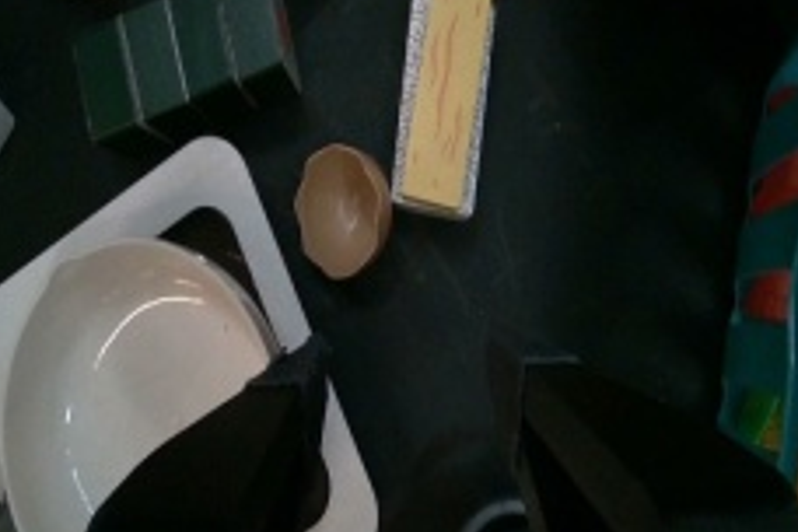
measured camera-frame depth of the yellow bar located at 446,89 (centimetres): 23.2
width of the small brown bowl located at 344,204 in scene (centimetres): 4.4
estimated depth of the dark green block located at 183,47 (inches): 9.2
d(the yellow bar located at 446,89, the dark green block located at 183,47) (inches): 4.4
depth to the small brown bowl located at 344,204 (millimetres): 246
